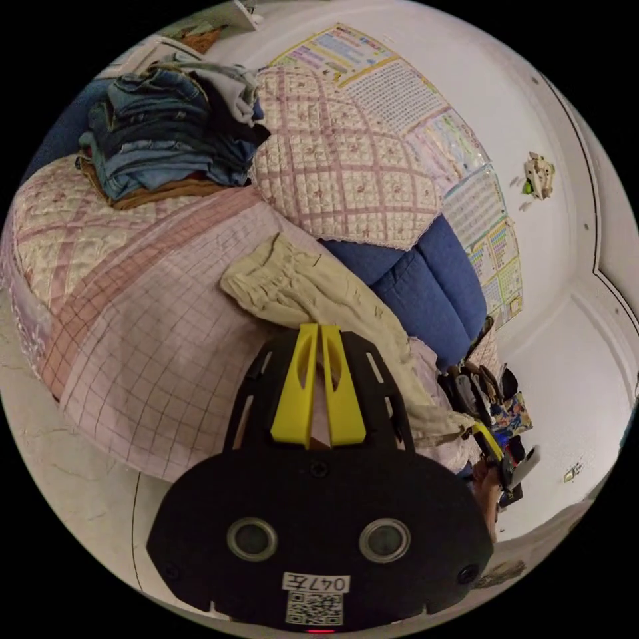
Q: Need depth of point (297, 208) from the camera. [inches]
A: 36.0 inches
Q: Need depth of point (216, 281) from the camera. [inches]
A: 16.1 inches
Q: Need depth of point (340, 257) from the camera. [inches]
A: 45.2 inches
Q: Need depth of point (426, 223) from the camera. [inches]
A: 43.7 inches
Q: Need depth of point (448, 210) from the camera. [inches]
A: 59.5 inches
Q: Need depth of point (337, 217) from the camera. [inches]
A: 37.6 inches
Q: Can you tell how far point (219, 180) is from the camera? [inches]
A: 23.9 inches
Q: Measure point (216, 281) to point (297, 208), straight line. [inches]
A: 29.6 inches
